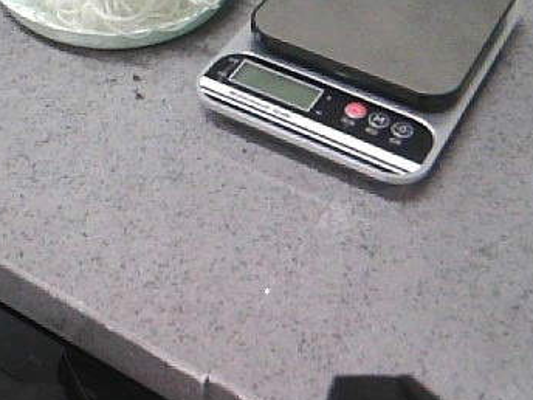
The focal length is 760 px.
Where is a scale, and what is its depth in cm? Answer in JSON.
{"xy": [361, 59], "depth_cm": 45.5}
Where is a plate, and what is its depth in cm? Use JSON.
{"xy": [34, 17], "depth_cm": 50.5}
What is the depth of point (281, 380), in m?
0.36
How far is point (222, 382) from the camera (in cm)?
36.2
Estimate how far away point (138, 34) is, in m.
0.49
